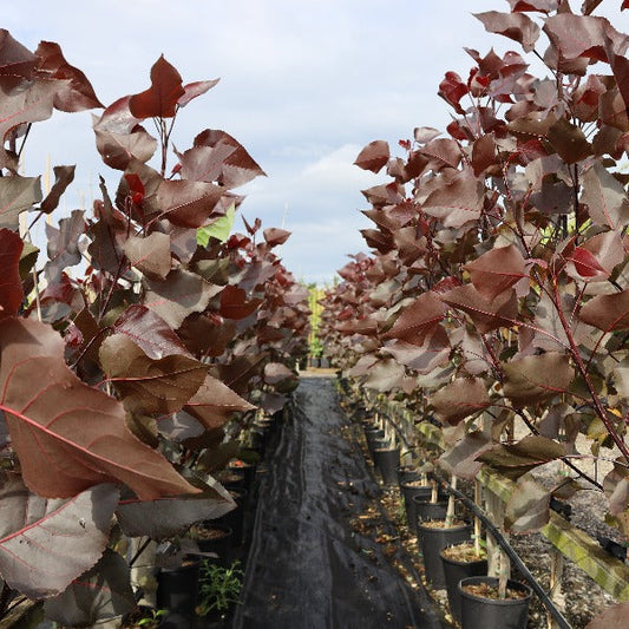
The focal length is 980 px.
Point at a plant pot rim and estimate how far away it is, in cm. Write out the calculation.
Location: (492, 584)
Opposite edges: (458, 585), (531, 595)
Size in pixels = sqrt((531 - 458)**2 + (595 - 585)**2) = 74 px
Actual size ~ 28.0 cm
Depth = focal length * actual size / size in pixels = 980 * 28.0 / 74 = 370.8 cm
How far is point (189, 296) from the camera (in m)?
2.423
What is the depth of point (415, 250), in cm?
337.0
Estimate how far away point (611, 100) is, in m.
2.352
